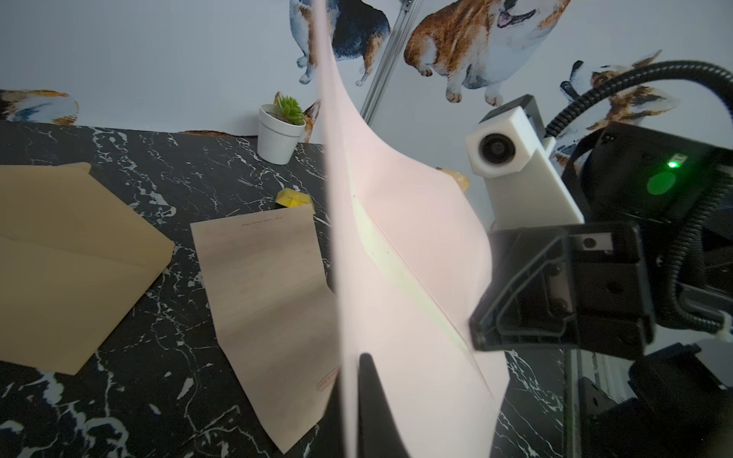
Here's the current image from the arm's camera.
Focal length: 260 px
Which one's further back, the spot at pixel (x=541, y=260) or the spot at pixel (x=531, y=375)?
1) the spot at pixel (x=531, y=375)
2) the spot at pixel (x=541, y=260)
1)
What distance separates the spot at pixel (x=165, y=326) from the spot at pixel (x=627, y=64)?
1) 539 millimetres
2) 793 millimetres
2)
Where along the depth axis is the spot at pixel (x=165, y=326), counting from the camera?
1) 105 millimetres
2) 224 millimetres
2)
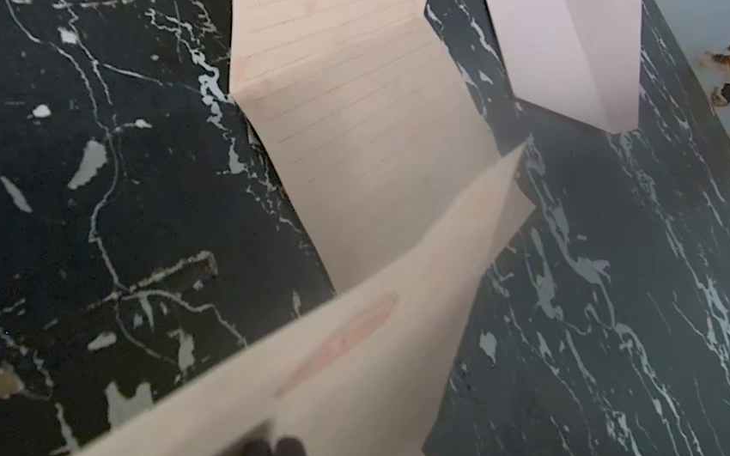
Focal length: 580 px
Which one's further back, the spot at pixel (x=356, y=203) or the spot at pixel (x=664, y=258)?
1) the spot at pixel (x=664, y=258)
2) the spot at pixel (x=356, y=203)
1)
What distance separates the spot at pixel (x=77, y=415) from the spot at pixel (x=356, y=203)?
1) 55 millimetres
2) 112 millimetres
2)
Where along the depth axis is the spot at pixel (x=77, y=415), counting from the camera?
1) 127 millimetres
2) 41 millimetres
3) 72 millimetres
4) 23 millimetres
1)
